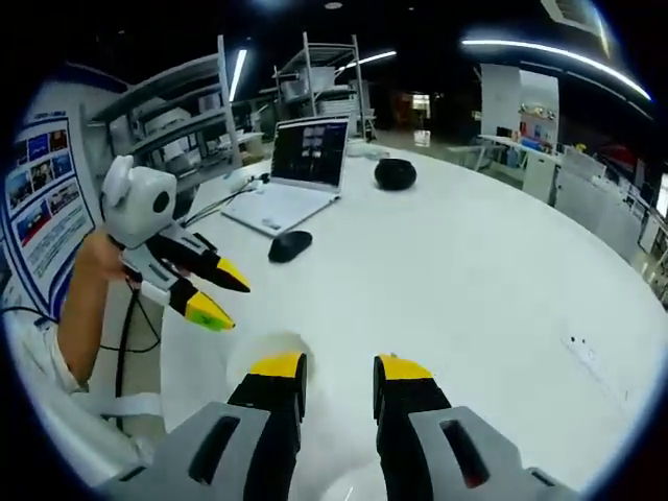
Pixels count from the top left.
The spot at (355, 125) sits 215.8 cm from the camera.
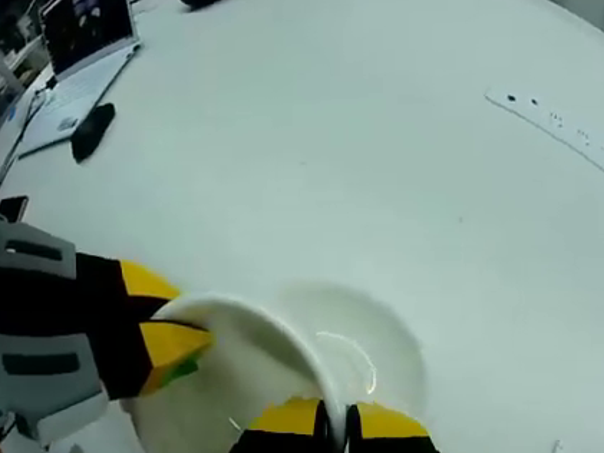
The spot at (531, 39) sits 32.2 cm from the camera.
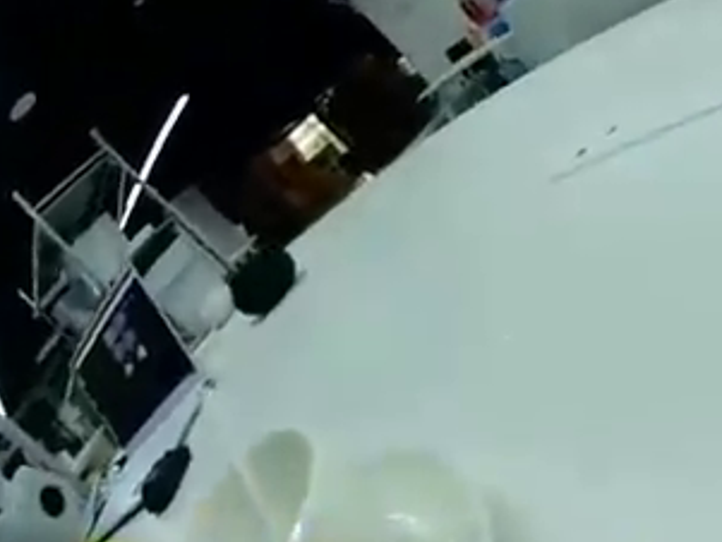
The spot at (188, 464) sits 56.9 cm from the camera.
